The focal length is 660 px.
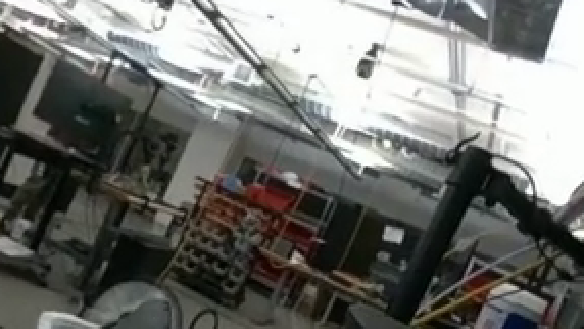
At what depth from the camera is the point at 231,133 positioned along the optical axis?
5.448m

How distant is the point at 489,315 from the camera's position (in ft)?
4.777

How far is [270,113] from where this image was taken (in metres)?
5.500

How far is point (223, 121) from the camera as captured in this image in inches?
215.04

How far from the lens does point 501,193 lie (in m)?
1.250

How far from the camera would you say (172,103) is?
544.6cm
